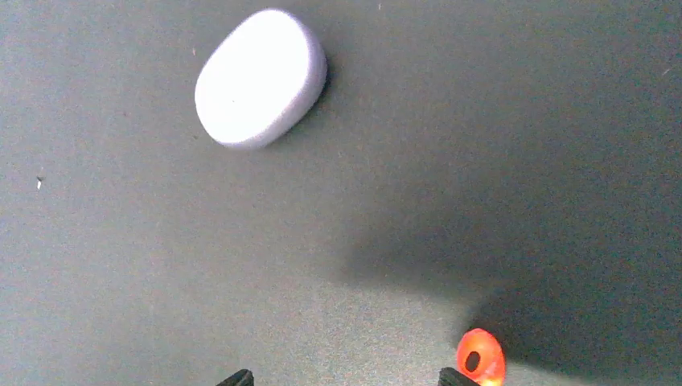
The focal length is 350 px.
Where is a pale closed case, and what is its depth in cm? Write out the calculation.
Pixel: (260, 77)
Edge pixels: (208, 133), (311, 31)
Size in the image = √((311 − 208)² + (133 − 31)²) = 145 px
Actual size ≈ 6.2 cm
Distance = focal length × actual size ÷ size in the image = 350 × 6.2 ÷ 145 = 15.0 cm
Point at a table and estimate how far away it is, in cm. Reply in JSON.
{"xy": [121, 281], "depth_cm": 21.7}
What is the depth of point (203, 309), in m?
0.182
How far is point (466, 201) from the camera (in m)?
0.123
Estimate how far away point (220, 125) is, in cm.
14.9
